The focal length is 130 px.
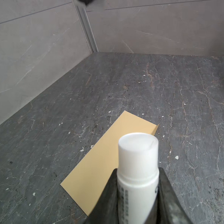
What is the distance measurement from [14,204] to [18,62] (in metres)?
0.438

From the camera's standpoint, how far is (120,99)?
0.423 meters

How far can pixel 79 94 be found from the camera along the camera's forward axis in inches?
19.96

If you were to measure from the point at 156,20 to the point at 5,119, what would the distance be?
70.0cm

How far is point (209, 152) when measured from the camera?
0.232 m

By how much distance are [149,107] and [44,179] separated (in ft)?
0.971

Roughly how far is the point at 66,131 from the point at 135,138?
1.155ft

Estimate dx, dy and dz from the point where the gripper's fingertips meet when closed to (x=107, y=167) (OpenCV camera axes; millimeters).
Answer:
(-26, 65, 190)

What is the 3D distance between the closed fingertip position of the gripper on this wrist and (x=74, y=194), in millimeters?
222

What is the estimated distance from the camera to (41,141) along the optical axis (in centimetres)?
39.4

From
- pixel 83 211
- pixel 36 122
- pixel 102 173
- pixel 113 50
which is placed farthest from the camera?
pixel 113 50

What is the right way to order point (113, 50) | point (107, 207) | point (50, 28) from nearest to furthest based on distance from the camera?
point (107, 207) < point (50, 28) < point (113, 50)

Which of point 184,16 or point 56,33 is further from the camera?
point 56,33

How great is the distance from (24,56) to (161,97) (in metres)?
0.528

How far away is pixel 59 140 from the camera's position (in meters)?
0.378

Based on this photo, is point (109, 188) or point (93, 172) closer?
point (109, 188)

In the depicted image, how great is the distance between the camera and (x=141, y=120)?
339 millimetres

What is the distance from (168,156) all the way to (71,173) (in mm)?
213

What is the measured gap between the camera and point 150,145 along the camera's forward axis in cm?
6.4

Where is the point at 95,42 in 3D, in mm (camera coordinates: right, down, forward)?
(-93, -399, 788)

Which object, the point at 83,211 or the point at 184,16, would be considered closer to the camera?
the point at 83,211

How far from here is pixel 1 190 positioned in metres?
0.331

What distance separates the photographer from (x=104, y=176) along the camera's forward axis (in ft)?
0.901

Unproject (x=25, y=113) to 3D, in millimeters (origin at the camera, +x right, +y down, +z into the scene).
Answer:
(-288, 2, 510)

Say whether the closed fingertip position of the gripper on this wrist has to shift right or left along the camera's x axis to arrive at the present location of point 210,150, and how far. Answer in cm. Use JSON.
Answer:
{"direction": "right", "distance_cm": 19.0}

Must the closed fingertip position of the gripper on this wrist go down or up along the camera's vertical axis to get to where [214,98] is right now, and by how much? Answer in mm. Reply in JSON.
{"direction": "up", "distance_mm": 81}

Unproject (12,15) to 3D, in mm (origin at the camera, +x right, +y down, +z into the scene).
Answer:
(-329, -307, 496)
